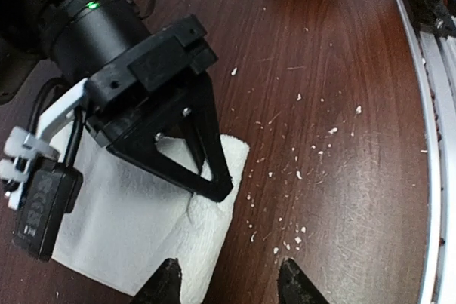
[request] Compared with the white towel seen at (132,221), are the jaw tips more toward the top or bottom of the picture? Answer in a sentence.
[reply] The jaw tips are closer to the bottom edge than the white towel seen at (132,221).
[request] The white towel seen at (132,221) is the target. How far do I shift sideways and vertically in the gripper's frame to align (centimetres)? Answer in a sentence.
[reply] The gripper should go 7.3 centimetres left and 4.4 centimetres down.
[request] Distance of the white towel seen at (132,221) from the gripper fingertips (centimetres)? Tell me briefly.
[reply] 11.3 centimetres, roughly.
